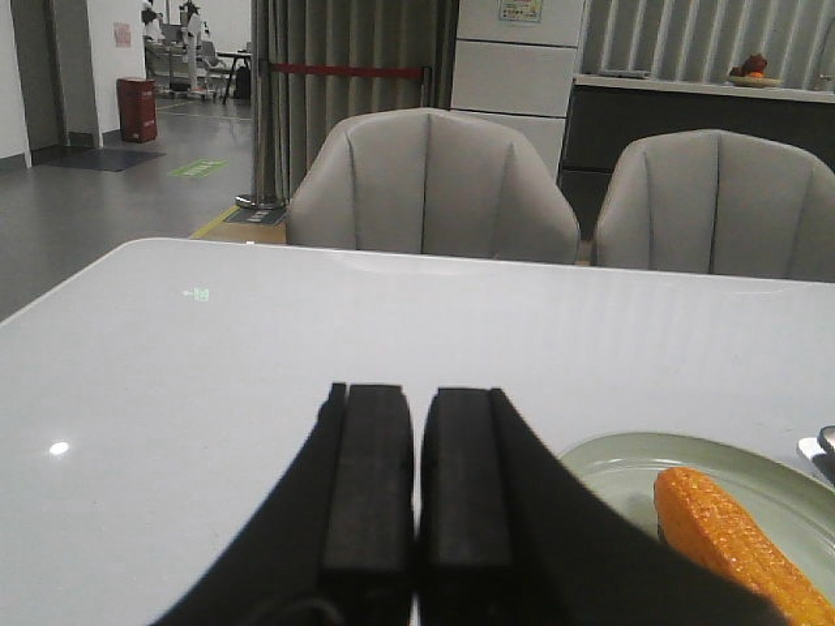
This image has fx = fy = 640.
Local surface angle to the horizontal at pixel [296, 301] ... 0°
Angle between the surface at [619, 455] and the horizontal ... 48°
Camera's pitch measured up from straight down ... 67°
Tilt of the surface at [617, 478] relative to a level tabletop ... 16°
